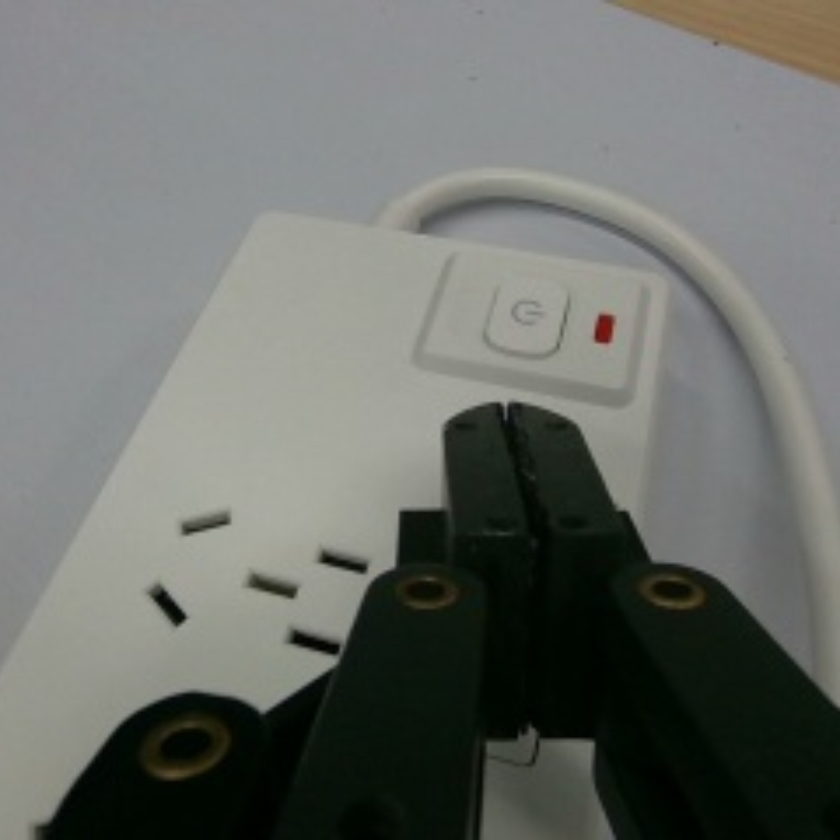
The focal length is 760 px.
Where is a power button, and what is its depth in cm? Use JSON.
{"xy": [530, 306], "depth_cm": 13.7}
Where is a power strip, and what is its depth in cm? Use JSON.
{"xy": [372, 327], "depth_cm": 13.9}
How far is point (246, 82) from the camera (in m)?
0.224
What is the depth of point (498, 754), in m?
0.087
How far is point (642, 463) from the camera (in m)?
0.121
